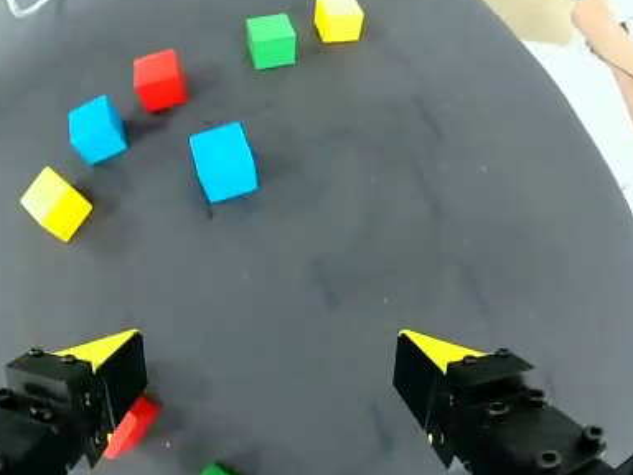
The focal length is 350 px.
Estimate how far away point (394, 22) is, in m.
0.271
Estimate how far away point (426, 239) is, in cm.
19.4
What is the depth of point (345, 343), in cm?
17.2
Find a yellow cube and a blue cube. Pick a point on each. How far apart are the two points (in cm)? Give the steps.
Yellow cube: at (50, 200), depth ≈ 17.2 cm
Blue cube: at (223, 155), depth ≈ 18.2 cm
Difference across the image ≈ 10.7 cm
Depth difference = 18.2 − 17.2 = 1.0 cm
Straight-line distance = √(difference across the image² + depth difference²) = √(10.7² + 1.0²) = 10.7 cm
